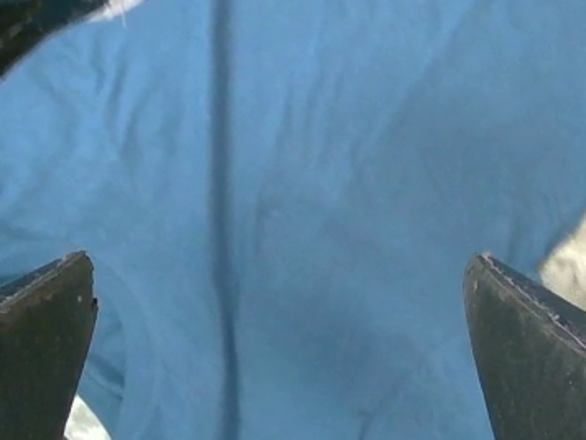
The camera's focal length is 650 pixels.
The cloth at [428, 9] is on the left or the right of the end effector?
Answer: right
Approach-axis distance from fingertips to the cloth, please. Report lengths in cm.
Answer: 31.3 cm
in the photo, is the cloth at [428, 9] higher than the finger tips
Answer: yes
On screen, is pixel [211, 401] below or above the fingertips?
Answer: below
